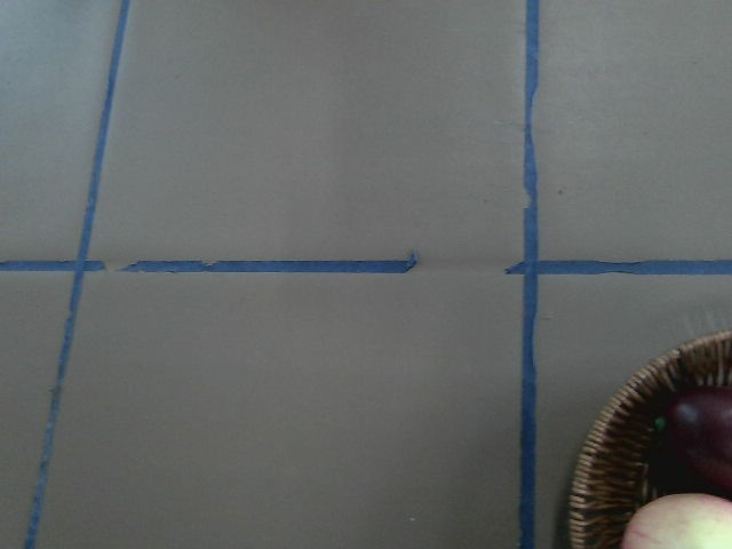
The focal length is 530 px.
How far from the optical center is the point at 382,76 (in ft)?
1.490

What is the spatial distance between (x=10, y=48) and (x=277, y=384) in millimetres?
484

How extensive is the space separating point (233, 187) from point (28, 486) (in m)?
0.313

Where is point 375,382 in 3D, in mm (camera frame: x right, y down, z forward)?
(6, 83, 400)

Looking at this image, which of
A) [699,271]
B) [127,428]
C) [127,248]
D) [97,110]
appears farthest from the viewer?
[97,110]

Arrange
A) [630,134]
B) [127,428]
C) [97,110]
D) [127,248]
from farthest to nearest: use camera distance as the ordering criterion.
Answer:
1. [97,110]
2. [127,248]
3. [127,428]
4. [630,134]

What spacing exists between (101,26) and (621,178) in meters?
0.522

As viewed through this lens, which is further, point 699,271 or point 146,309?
point 146,309

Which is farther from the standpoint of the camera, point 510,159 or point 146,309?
point 146,309

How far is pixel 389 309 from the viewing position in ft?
1.344

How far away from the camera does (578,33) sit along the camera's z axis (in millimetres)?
421

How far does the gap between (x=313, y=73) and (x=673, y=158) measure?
29.9 centimetres

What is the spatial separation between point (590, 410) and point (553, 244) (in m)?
0.120

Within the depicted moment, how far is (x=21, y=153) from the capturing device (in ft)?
1.753

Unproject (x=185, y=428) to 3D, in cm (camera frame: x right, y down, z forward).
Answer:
(-14.7, 12.6, 42.9)

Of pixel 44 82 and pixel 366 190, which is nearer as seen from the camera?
pixel 366 190

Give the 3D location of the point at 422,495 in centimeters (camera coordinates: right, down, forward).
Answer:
(3.9, 15.9, 37.6)

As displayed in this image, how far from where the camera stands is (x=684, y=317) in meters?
0.359

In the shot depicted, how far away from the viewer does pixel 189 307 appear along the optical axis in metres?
0.451

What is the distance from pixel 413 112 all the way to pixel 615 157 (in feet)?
0.528

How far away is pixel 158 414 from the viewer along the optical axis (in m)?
0.438

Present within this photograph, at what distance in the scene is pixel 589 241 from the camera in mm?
385

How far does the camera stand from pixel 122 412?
445 mm
